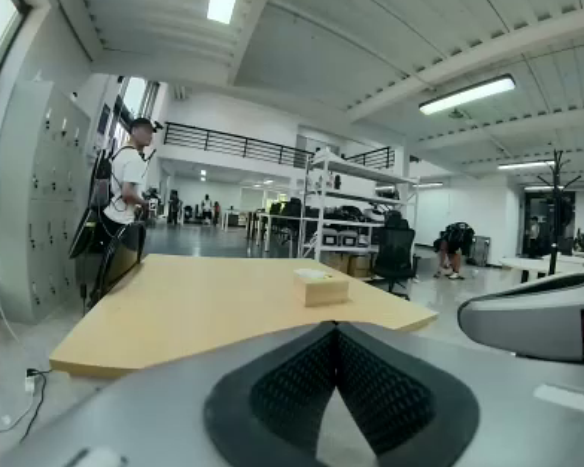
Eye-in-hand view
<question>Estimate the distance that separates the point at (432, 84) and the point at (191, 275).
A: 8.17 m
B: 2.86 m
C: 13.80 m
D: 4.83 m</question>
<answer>B</answer>
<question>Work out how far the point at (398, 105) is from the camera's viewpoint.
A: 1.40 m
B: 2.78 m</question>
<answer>B</answer>
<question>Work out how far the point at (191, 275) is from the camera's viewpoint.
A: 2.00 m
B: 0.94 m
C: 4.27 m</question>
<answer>B</answer>
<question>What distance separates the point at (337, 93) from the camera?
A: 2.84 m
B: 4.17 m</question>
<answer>A</answer>
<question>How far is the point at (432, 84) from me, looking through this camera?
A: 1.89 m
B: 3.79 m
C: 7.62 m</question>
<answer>A</answer>
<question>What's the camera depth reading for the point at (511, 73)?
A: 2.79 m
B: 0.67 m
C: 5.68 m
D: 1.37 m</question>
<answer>D</answer>
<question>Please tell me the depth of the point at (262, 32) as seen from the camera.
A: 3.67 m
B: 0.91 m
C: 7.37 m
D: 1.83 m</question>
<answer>D</answer>
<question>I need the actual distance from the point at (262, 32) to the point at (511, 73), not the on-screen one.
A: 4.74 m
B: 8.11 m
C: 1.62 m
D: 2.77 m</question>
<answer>D</answer>
